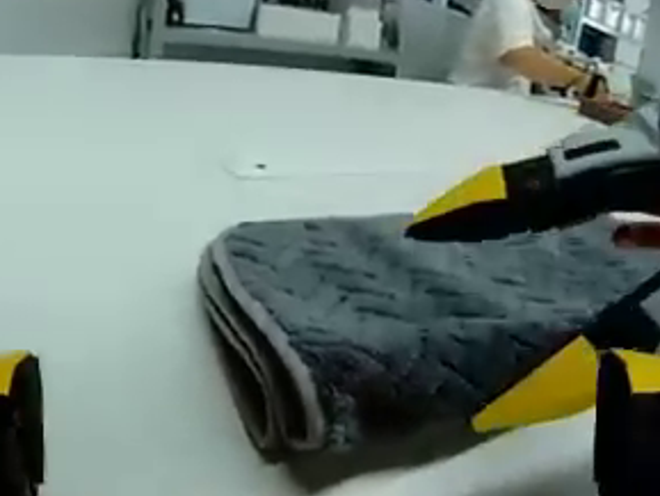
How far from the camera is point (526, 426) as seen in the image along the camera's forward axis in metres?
0.210

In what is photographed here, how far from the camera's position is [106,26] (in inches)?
84.46

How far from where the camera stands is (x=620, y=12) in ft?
11.326

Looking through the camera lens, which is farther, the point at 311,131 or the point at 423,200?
the point at 311,131

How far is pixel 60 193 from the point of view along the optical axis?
32.5 cm

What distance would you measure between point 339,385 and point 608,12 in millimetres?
4473

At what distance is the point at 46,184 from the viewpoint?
0.333 metres

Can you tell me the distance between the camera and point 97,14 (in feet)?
6.863

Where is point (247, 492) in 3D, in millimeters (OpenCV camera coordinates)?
(-29, 92, 162)

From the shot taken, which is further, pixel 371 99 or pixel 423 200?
pixel 371 99

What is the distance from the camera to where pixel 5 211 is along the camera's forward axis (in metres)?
0.283

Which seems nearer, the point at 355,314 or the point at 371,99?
the point at 355,314

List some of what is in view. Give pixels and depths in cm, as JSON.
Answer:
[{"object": "person", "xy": [508, 30], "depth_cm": 138.3}, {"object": "white table", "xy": [33, 218], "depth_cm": 28.8}, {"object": "grey folded towel", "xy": [407, 323], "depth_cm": 21.6}]

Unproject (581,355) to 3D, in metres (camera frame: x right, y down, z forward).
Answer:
(0.085, 0.040, 0.148)

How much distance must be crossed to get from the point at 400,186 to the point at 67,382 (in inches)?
14.37

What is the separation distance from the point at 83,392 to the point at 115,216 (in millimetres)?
165

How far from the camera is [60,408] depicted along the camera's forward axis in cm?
17.0

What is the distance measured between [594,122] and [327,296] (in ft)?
4.384
